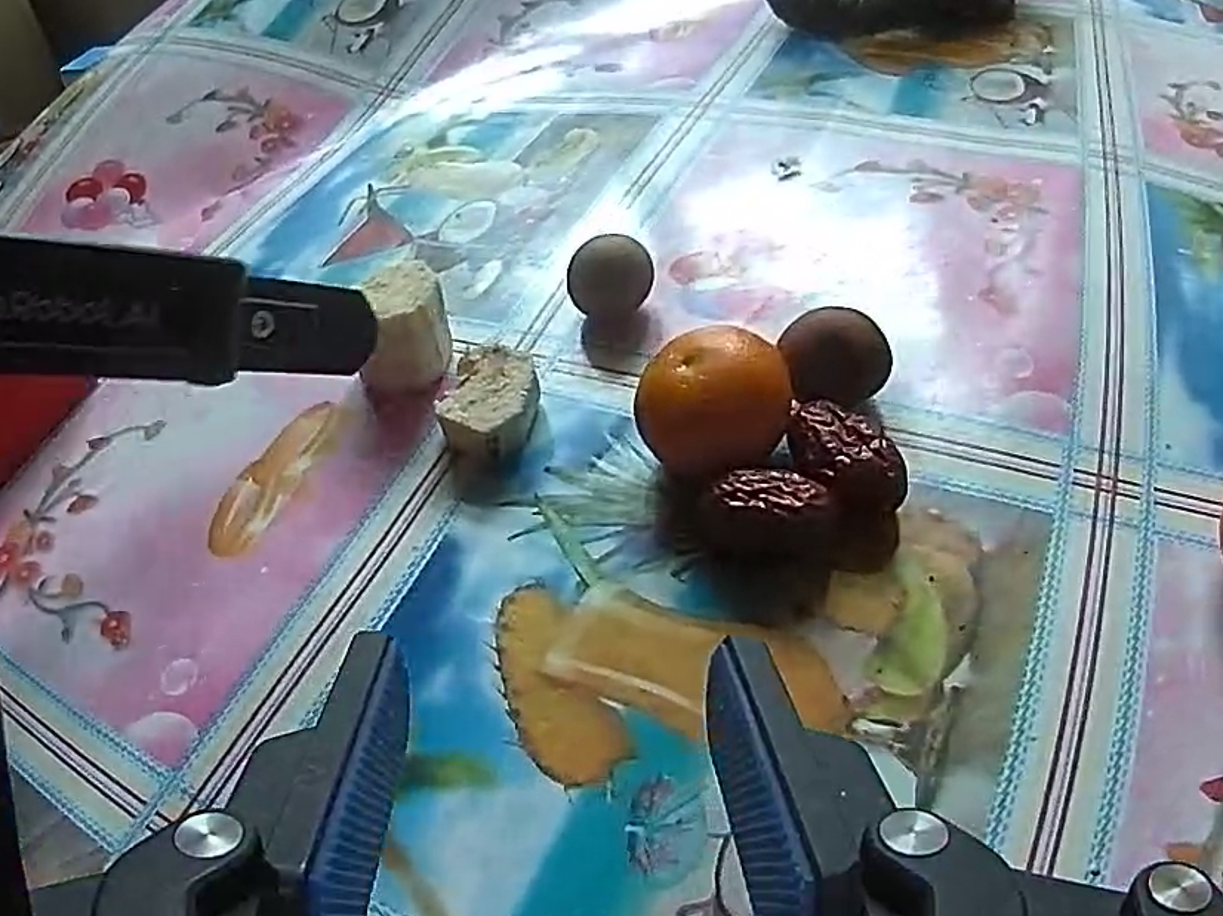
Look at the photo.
> To slide the wrinkled red date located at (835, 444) to the nearest side edge of the photo, which way should it move, right or left?
Right
> Should the camera swing right or left to carry the wrinkled red date away from the centre of the view?
Left
